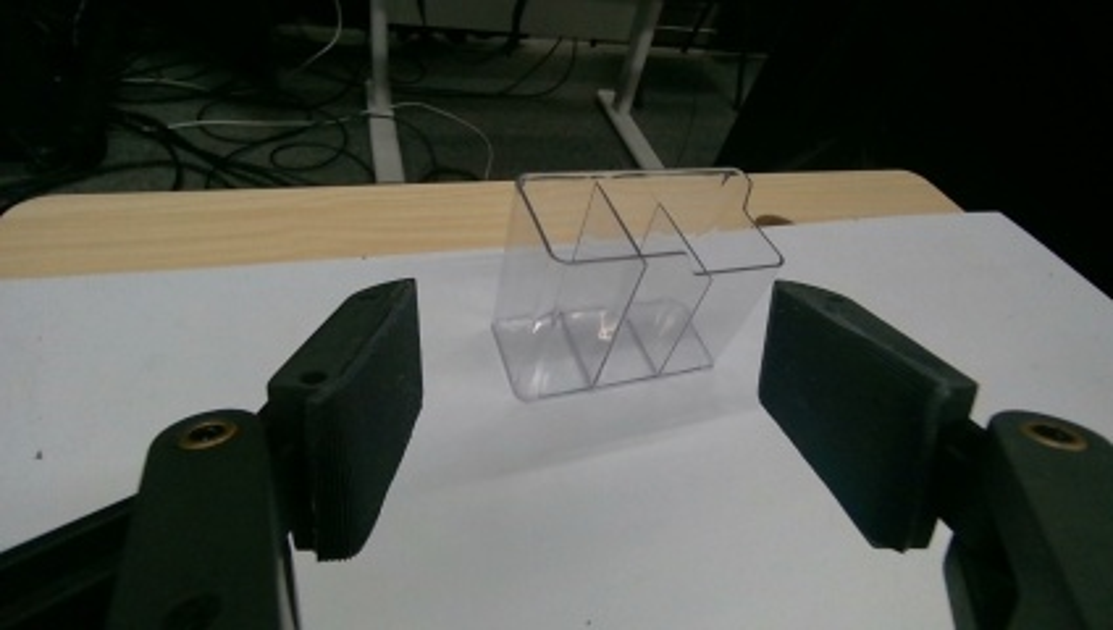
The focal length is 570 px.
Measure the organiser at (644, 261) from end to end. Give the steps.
Real span ≈ 13.9 cm
Edges: (501, 287), (774, 278)
Span in the image = √((774 − 501)² + (287 − 278)²) = 273 px
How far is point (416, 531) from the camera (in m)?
0.248
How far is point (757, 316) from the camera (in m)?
0.386
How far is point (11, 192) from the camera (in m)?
1.227
